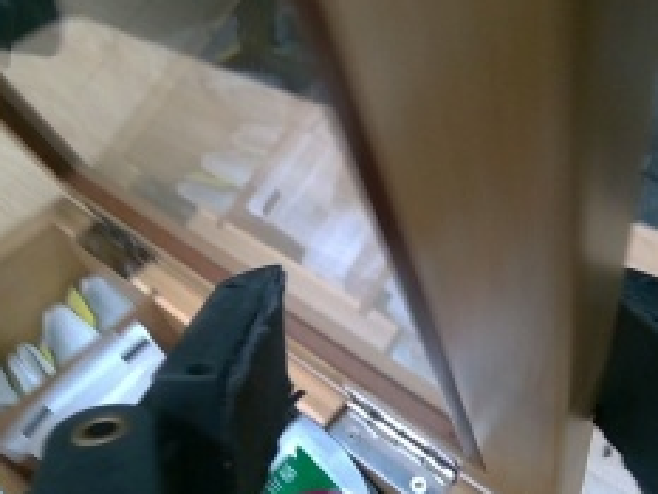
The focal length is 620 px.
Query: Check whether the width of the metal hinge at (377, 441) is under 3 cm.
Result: Yes.
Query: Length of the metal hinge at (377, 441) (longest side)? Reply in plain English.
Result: around 4 cm
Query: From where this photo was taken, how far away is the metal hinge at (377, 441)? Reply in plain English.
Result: Roughly 17 cm.
